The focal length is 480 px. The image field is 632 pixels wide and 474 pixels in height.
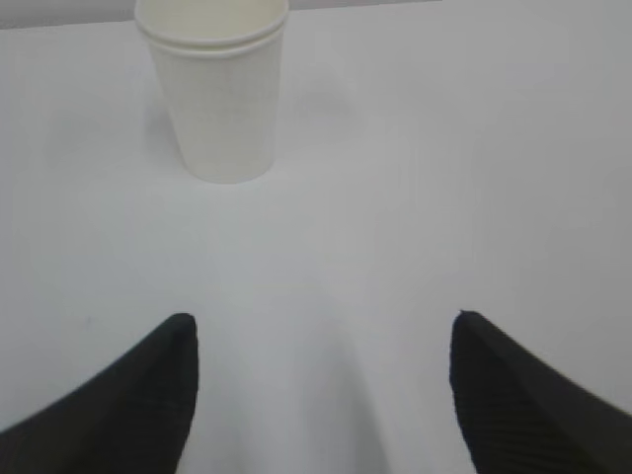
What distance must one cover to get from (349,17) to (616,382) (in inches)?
13.81

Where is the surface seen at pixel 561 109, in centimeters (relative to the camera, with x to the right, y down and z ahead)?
(16.5, -7.5, 33.0)

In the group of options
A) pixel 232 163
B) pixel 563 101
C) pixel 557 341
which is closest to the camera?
pixel 557 341

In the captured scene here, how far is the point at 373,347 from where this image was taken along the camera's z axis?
19.7 cm

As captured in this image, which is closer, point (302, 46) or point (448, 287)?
point (448, 287)

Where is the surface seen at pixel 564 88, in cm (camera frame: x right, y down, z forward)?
(17.7, -9.5, 35.0)

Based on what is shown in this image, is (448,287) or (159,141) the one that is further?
(159,141)

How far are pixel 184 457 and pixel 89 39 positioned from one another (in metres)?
0.339

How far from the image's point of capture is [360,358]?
19.3 centimetres

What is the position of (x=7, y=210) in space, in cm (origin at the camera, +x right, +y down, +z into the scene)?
(-15.5, -0.5, 24.6)

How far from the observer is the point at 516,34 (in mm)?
412

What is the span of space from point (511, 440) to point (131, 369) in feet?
0.222

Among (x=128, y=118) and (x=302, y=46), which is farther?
(x=302, y=46)

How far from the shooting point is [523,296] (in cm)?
21.7

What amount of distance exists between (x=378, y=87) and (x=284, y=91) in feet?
0.218

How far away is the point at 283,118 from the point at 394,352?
17.5 cm

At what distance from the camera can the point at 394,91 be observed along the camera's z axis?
1.119 ft

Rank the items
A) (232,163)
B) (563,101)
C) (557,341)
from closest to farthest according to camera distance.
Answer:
(557,341) → (232,163) → (563,101)

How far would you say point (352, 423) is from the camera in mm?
175

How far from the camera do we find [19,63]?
35.2 cm

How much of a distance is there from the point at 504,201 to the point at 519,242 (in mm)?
29

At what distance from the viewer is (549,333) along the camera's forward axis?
0.204 metres

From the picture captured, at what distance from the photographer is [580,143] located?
0.302m
